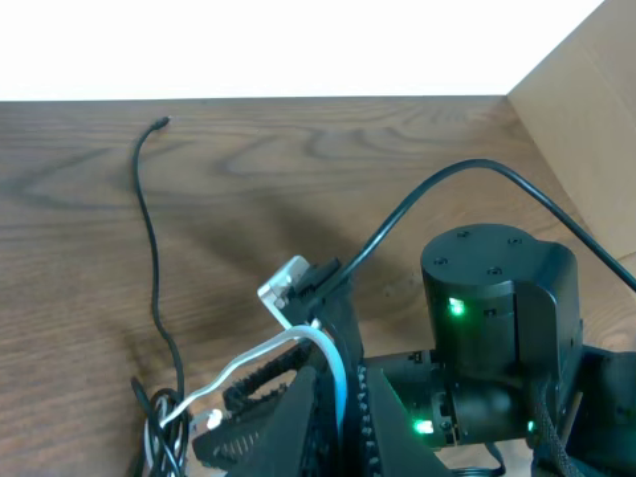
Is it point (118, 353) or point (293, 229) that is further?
point (293, 229)

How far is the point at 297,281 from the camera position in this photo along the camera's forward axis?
0.24m

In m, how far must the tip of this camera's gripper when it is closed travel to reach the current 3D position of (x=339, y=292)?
0.15

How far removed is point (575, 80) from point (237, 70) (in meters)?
0.64

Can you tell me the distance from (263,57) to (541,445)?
0.50 metres

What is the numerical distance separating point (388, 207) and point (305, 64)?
0.22 m

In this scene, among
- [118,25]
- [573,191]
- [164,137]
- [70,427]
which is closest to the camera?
[70,427]

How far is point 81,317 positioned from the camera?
15.18 inches

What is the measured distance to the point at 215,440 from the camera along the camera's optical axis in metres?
0.25

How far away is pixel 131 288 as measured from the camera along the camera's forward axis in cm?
41.4

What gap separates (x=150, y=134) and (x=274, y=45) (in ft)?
0.60

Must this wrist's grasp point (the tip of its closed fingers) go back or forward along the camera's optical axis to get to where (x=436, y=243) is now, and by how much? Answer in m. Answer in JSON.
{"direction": "forward", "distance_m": 0.126}

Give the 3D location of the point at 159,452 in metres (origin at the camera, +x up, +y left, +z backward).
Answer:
(-0.164, 0.121, -0.334)

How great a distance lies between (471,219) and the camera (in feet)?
2.21

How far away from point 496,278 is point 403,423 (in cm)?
13.1

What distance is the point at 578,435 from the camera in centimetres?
19.6

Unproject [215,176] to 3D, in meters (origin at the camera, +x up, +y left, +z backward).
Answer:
(0.072, 0.119, -0.509)

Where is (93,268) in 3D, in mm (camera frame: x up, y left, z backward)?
(-28, 207, -408)

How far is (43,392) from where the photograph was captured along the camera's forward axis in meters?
0.35

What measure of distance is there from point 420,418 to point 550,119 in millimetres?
806

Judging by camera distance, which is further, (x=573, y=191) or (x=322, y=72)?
(x=573, y=191)

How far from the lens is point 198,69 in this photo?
0.51 meters

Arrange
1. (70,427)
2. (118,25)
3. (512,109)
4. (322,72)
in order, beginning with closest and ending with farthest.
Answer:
1. (70,427)
2. (118,25)
3. (322,72)
4. (512,109)

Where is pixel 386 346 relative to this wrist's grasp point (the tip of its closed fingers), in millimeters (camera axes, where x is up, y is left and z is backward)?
(-94, -77, -409)

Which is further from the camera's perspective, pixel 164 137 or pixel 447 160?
pixel 447 160

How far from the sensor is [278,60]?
551mm

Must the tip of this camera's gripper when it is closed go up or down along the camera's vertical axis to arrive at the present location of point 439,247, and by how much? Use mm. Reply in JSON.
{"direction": "up", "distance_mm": 29}
